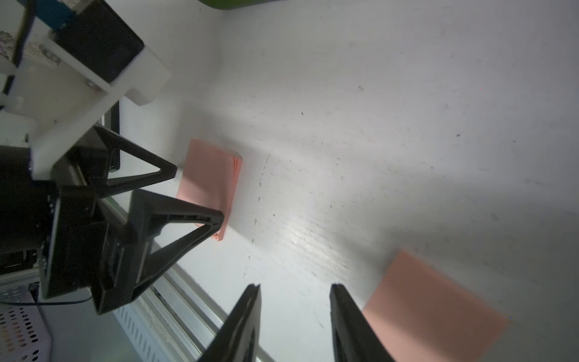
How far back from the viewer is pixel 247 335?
76mm

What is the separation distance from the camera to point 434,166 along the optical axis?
111mm

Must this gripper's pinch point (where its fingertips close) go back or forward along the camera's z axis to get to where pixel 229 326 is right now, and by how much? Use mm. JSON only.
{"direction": "back", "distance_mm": 25}

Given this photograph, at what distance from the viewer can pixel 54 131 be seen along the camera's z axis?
10.9 cm

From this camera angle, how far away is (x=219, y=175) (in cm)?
19.3

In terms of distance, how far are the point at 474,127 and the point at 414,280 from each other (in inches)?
3.24

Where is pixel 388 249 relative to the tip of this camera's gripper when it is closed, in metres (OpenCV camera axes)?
(0.059, -0.012, 0.027)

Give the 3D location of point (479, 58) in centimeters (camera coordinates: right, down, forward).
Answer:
(9.6, -5.8, 10.3)

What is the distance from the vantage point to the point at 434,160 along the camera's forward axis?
0.366ft

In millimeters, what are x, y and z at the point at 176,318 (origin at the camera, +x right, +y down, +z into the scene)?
(-127, 145, 226)

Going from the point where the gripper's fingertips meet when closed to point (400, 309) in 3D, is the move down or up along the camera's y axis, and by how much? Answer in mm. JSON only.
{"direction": "down", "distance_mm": 19}

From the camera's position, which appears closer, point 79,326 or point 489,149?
point 489,149

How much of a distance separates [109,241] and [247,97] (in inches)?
5.36

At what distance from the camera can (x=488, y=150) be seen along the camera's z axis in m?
0.101

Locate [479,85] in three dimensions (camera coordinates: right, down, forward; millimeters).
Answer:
(96, -45, 103)

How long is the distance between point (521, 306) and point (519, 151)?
6.8 cm

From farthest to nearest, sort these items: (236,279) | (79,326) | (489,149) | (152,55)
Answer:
(79,326)
(236,279)
(152,55)
(489,149)

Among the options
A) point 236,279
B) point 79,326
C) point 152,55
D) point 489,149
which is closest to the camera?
point 489,149

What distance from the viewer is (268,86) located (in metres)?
0.167

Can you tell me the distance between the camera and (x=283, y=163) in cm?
15.9

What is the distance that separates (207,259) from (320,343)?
124 millimetres

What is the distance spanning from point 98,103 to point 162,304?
0.729ft

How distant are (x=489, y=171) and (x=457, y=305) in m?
0.066

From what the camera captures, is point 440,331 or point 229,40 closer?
point 440,331

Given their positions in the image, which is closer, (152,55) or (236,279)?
(152,55)

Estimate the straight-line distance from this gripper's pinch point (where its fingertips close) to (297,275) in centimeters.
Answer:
5.9

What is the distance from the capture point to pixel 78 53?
10.3 centimetres
